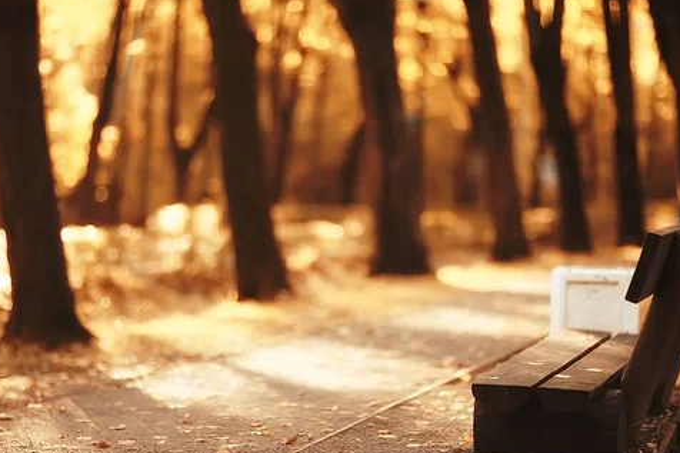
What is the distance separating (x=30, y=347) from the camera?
40.1 feet

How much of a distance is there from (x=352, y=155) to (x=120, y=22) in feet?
44.2

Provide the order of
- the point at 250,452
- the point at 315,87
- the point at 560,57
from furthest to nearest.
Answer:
the point at 315,87 > the point at 560,57 > the point at 250,452

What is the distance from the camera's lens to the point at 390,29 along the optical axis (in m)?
21.0

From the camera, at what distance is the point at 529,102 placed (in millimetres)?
37766

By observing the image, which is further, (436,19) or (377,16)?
(436,19)

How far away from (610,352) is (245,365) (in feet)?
13.8

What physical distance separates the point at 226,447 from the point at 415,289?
1173 cm

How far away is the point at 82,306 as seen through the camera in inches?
660

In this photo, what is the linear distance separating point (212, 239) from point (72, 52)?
5.68 m

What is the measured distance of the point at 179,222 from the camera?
26.8 metres

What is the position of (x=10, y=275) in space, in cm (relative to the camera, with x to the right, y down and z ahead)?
(-338, 50, 1261)

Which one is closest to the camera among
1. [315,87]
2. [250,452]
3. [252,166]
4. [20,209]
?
[250,452]

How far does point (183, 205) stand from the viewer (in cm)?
2852

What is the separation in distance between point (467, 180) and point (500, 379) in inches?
1429

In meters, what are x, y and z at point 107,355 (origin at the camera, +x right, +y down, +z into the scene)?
(-2.31, 1.28, 12.23)

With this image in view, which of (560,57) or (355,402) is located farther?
(560,57)

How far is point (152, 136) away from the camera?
1212 inches

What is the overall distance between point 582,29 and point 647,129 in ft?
38.5

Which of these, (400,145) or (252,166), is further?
(400,145)

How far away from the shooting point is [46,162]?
1265cm

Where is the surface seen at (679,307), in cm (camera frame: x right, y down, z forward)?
(201, 48, 727)

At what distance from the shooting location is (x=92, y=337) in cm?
1267
